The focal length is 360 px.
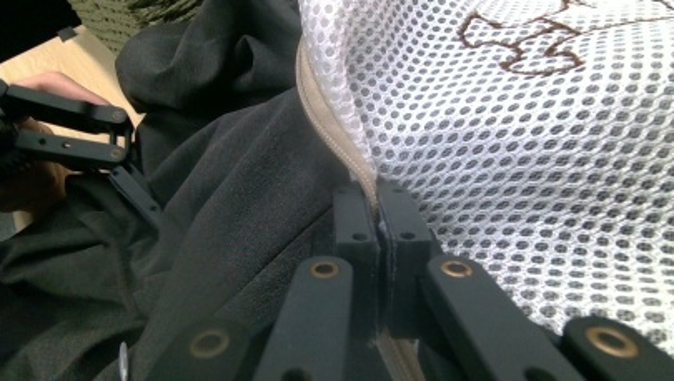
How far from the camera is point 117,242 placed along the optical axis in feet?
0.74

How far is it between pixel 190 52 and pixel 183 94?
28mm

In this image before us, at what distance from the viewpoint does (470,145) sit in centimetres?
11.9

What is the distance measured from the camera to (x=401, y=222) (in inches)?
3.23

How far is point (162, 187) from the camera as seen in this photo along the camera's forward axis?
0.24 m

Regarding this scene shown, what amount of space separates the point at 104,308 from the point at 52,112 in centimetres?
11.7

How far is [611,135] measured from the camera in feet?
0.42

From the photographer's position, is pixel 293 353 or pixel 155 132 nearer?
pixel 293 353

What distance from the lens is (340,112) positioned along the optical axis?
0.336 ft

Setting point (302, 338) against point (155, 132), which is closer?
point (302, 338)

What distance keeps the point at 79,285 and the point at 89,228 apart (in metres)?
0.04

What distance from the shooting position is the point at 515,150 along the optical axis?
0.12m

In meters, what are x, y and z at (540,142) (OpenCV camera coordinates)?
(0.073, -0.017, 0.129)

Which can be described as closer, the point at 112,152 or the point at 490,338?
the point at 490,338

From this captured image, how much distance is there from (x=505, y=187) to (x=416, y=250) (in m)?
0.06

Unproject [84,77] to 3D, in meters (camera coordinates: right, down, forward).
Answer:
(-0.279, -0.125, 0.394)

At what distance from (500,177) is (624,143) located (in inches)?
1.51

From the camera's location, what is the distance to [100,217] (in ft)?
0.77

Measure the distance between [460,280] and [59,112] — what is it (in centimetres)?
24.0

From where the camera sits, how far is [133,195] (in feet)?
0.75

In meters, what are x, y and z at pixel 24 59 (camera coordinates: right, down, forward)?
(-0.409, -0.172, 0.467)

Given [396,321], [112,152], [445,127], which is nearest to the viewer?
[396,321]

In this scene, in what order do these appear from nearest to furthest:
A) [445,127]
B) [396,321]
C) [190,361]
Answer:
1. [190,361]
2. [396,321]
3. [445,127]
